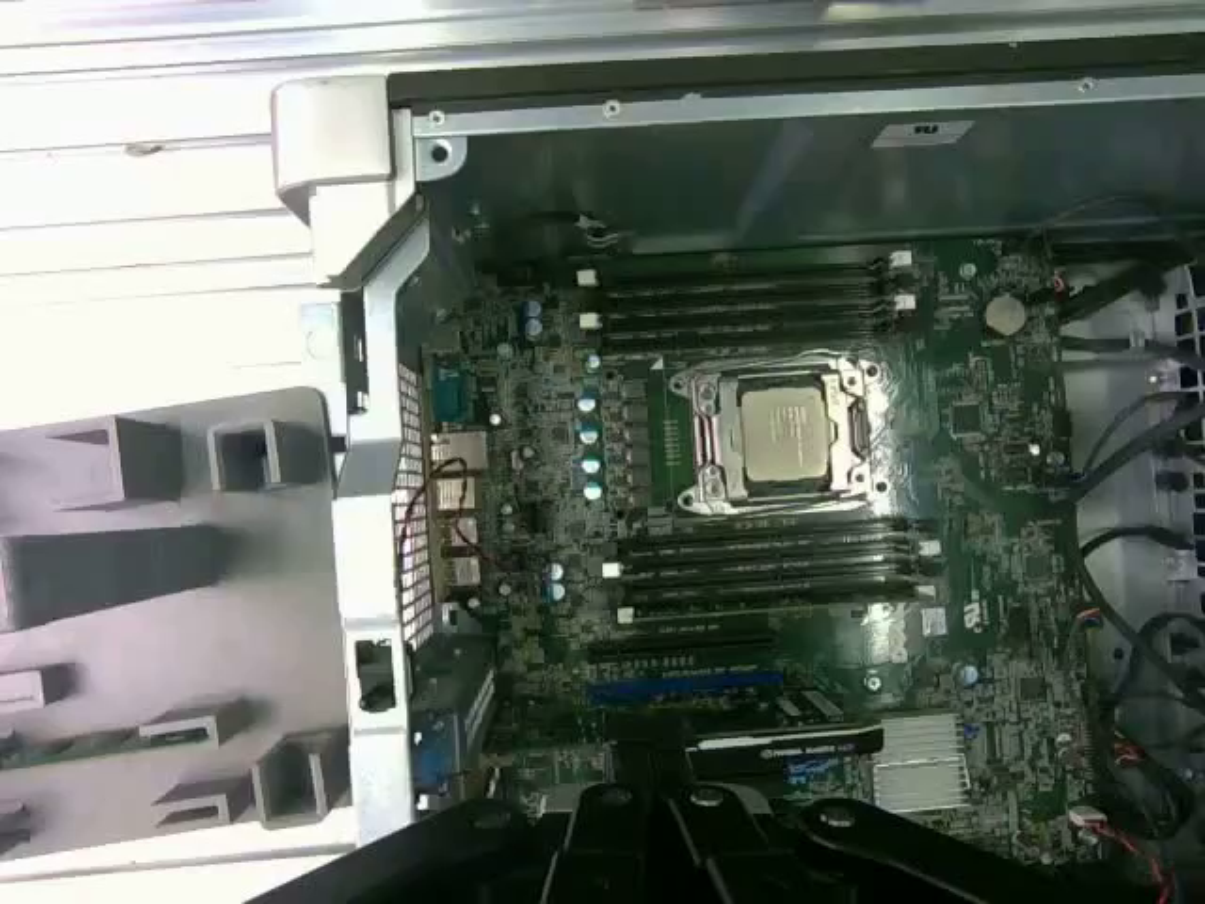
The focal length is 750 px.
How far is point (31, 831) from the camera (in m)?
0.355
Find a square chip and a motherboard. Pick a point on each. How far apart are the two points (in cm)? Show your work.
Square chip: at (784, 419), depth ≈ 35.2 cm
Motherboard: at (739, 503), depth ≈ 35.4 cm
Difference across the image ≈ 4.5 cm
Depth difference = 35.4 - 35.2 = 0.2 cm
Straight-line distance = sqrt(difference across the image^2 + depth difference^2) = sqrt(4.5^2 + 0.2^2) = 4.5 cm
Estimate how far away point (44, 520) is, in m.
0.360
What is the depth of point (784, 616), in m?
0.355
